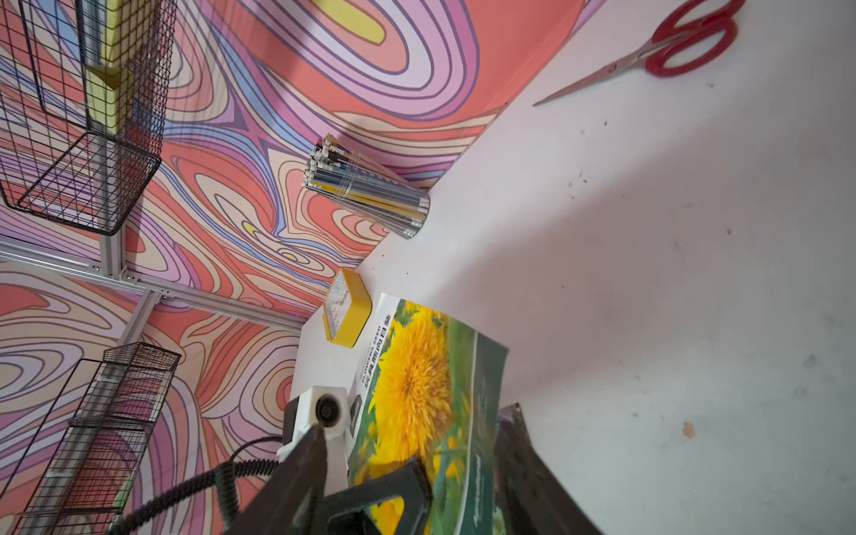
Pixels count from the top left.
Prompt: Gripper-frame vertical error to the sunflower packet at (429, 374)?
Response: 4 cm down.

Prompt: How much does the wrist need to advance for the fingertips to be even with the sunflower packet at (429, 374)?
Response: About 7 cm.

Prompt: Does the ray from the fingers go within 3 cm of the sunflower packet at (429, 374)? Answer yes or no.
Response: No.

